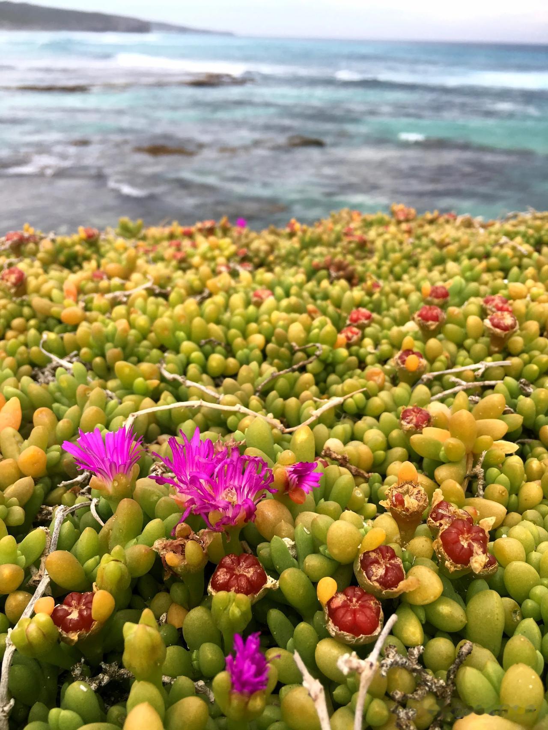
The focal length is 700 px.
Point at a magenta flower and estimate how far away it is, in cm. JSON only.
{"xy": [227, 492], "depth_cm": 17.1}
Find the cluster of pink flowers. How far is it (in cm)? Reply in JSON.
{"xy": [194, 474], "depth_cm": 16.7}
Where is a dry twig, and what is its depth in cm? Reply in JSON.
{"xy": [244, 410], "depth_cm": 22.8}
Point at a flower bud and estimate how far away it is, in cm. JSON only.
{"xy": [143, 647], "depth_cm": 14.1}
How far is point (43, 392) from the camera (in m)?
0.26
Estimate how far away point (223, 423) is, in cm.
25.6
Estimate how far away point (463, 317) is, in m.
0.29
